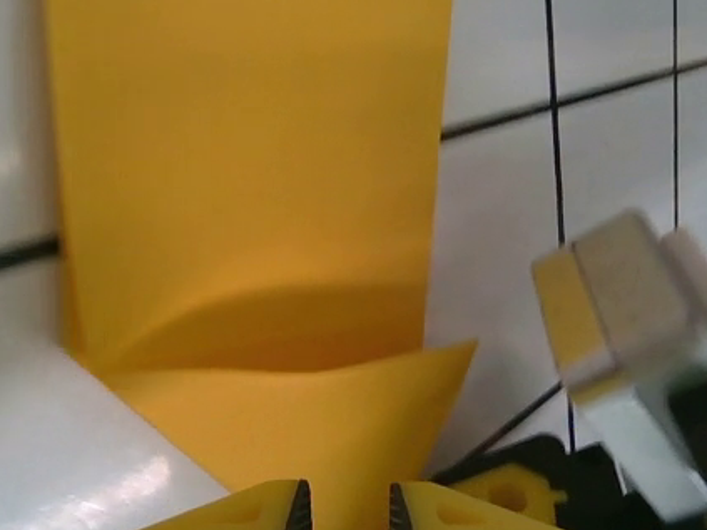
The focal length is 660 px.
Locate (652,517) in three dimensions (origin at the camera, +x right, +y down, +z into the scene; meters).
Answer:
(0.067, 0.056, 0.147)

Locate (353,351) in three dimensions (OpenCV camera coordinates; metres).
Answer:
(0.000, 0.022, 0.164)

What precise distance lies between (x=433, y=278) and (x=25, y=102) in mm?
113

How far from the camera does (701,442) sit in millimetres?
94

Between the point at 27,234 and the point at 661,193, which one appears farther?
the point at 661,193

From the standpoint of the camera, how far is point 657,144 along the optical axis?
27.8 cm

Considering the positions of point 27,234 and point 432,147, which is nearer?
point 27,234

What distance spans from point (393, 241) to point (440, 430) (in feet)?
0.207

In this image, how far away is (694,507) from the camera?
0.110m

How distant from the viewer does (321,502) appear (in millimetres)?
161

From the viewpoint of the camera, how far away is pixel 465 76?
184 mm

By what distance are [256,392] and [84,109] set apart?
0.068 meters

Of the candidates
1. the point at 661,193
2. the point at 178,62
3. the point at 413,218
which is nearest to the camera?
the point at 178,62

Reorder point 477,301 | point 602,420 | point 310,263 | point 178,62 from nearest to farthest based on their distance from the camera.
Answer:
point 602,420 → point 178,62 → point 310,263 → point 477,301

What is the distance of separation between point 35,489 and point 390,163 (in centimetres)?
10.5

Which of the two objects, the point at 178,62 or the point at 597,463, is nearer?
the point at 178,62

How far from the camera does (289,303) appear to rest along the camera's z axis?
14.8 cm

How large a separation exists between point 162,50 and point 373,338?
0.277ft

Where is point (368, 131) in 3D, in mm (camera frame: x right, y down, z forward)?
(4, -32, 159)

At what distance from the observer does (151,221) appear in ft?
0.402

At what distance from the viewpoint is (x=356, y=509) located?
0.170m

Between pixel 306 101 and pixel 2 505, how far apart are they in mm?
98

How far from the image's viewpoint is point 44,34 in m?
0.107
